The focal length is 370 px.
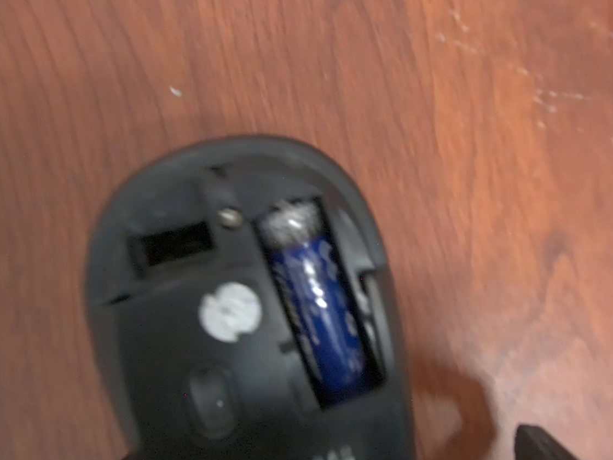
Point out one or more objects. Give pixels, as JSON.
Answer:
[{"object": "black mouse", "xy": [252, 327]}]

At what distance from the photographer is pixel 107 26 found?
0.10m

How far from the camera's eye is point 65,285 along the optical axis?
0.340 ft

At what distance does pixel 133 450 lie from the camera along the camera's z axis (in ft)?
0.24

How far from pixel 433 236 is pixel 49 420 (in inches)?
4.34

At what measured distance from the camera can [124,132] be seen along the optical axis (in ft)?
0.34

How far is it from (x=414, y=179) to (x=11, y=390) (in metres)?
0.12

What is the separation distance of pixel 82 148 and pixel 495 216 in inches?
4.48

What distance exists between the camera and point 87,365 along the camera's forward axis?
0.10m

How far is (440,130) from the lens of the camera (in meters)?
0.10

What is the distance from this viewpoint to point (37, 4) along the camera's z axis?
0.11 meters

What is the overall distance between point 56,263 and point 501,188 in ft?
0.40

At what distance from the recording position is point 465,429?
98mm

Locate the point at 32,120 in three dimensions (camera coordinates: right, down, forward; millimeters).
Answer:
(-71, -27, 105)

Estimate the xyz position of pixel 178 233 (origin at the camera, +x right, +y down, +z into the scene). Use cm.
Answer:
(-2.4, 0.1, 7.4)
